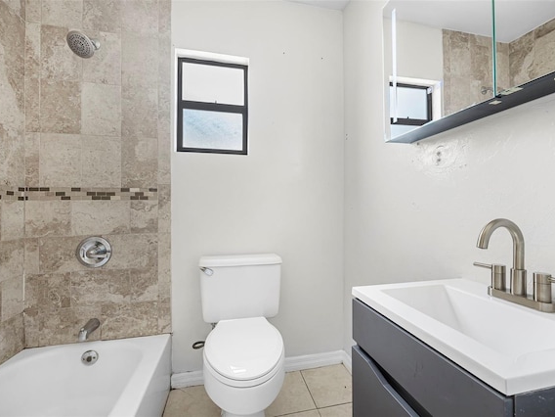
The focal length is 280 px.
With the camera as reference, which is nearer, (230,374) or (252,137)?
(230,374)

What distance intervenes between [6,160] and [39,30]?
0.74 metres

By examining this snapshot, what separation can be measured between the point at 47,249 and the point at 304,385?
166 cm

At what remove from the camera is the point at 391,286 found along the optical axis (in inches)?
38.2

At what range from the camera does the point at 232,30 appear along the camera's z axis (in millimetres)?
1779

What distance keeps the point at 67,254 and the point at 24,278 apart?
235mm

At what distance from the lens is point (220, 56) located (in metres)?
1.79

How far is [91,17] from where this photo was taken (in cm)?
161

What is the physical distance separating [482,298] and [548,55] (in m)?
0.67

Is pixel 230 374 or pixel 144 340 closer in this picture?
pixel 230 374

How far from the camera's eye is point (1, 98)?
1.38 meters

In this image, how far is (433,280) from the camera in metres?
1.10

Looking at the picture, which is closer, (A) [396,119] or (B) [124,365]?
(A) [396,119]

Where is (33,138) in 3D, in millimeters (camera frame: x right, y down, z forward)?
(-1310, -376, 1545)

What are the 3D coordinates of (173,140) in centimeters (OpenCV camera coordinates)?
(-62, -41, 170)

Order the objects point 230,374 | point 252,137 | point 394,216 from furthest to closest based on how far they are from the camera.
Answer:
point 252,137 → point 394,216 → point 230,374

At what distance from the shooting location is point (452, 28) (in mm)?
981

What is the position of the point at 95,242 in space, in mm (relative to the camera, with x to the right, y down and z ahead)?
(-1023, 189, 1608)

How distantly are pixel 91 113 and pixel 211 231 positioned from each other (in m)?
0.94

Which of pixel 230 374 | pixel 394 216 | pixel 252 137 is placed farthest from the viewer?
pixel 252 137

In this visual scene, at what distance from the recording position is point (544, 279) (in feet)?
2.34

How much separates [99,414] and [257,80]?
6.64 ft

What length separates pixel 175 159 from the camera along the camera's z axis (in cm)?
170
